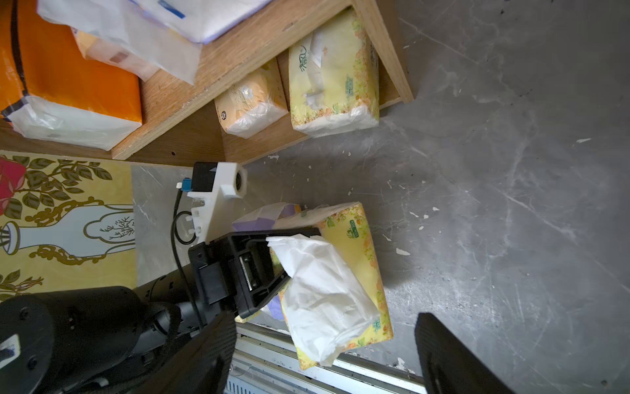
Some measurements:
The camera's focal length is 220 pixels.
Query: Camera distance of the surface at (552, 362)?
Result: 8.1 inches
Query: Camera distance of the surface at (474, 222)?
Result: 9.2 inches
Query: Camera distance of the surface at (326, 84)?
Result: 8.8 inches
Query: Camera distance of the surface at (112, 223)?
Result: 24.0 inches
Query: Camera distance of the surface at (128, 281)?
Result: 24.8 inches
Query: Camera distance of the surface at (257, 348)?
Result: 14.9 inches
